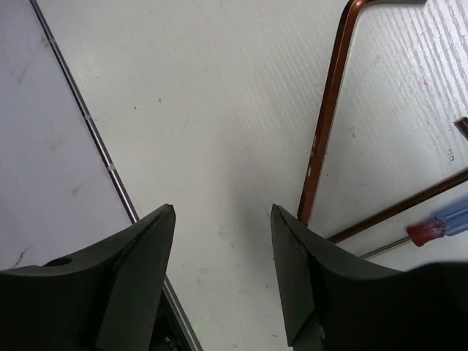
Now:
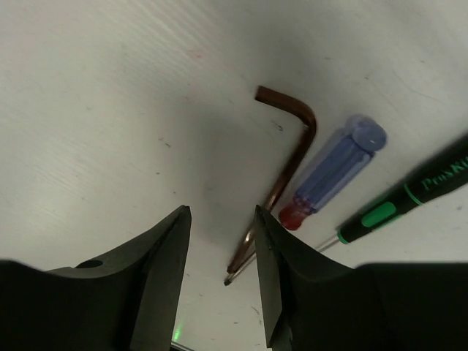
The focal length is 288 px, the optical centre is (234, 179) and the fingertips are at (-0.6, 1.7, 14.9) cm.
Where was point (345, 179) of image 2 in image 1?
out of view
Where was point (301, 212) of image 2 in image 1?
[432, 232]
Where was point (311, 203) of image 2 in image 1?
[446, 226]
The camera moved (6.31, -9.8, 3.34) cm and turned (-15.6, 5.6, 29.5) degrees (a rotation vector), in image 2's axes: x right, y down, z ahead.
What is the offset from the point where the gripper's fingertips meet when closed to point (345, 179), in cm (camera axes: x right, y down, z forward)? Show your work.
Match in image 1: out of view, so can't triangulate
Depth: about 14.5 cm
Right of the camera = (x - centre x) * depth / focal length = (345 - 234) * 14.5 / 288 = 5.6 cm
Down from the camera = (y - centre y) * depth / focal length = (179 - 179) * 14.5 / 288 = 0.0 cm
Offset = (right, down, depth) - fingertips = (5.6, 0.0, 14.5) - (-0.6, 1.7, 14.9) = (6.2, -1.7, -0.4) cm
Between the fingers? no
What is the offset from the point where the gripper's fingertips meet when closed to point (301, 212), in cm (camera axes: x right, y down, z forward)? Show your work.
Match in image 1: (432, 232)
Lens distortion: small
Corrected for the turn = (432, 232) rotated by (15.6, -5.6, -29.5) degrees = (380, 61)
Shift in y = 61 - 212 = -151 px
Pixels from centre = 61 - 179 = -118 px
Depth = (focal length * move down - pixels from centre * move ahead) / shift = (288 * (-9.8) - (-118) * 3.34) / (-151) = (-2822.4 - (-394.12)) / (-151) = -2428.28 / (-151) = 16.1 cm
Right of the camera = (x - centre x) * depth / focal length = (301 - 234) * 16.1 / 288 = 3.7 cm
Down from the camera = (y - centre y) * depth / focal length = (212 - 179) * 16.1 / 288 = 1.8 cm
Offset = (right, down, depth) - fingertips = (3.7, 1.8, 16.1) - (-0.6, 1.7, 14.9) = (4.3, 0.1, 1.2) cm
Between the fingers? maybe
